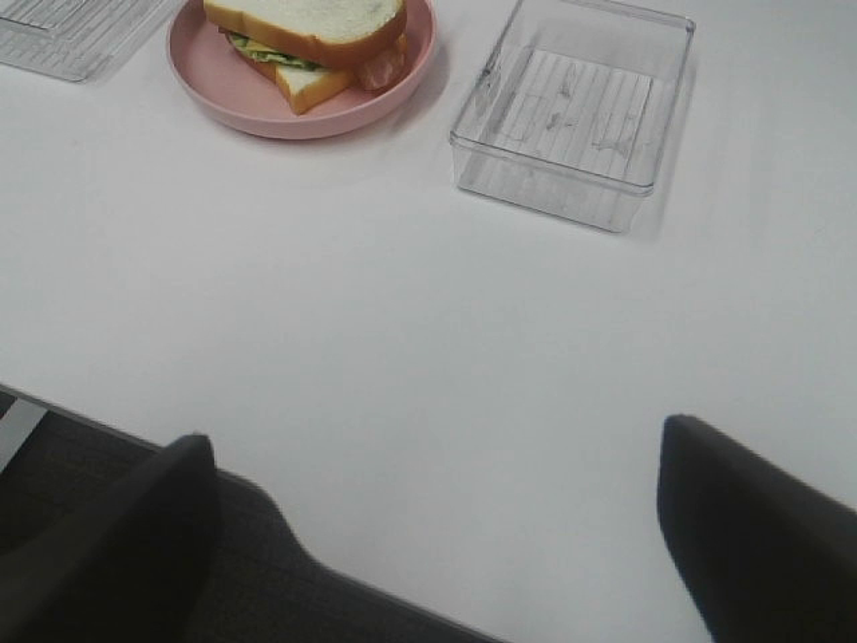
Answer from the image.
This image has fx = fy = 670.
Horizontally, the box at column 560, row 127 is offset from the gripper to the right.
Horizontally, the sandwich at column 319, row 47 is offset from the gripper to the left.
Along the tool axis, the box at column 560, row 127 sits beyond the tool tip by 41.1cm.
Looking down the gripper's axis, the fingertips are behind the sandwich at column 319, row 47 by 40.5cm.
